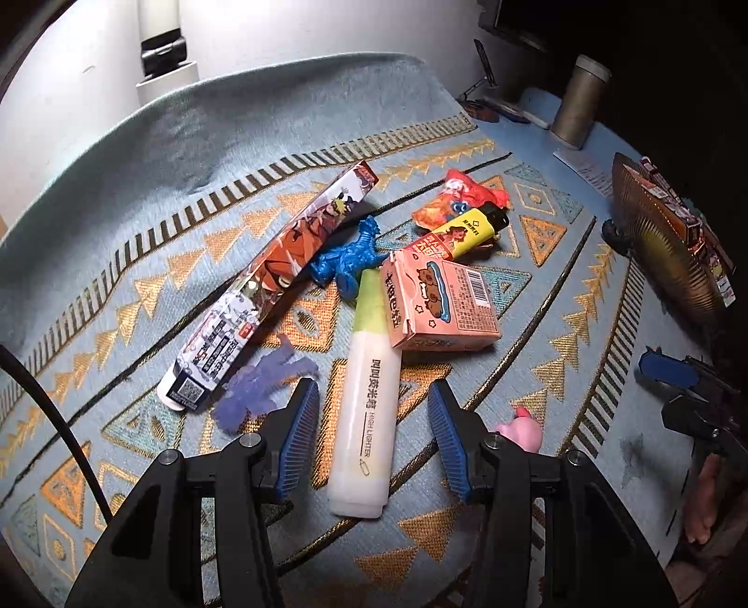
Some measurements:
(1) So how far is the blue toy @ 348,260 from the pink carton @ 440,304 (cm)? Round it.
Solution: 5
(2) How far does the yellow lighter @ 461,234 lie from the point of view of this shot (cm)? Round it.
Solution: 16
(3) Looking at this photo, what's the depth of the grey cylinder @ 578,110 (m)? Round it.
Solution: 0.31
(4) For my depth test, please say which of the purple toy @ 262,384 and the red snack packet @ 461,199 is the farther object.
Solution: red snack packet
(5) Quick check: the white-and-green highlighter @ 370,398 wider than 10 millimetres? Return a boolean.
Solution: True
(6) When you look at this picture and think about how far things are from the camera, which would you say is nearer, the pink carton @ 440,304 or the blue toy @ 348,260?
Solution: pink carton
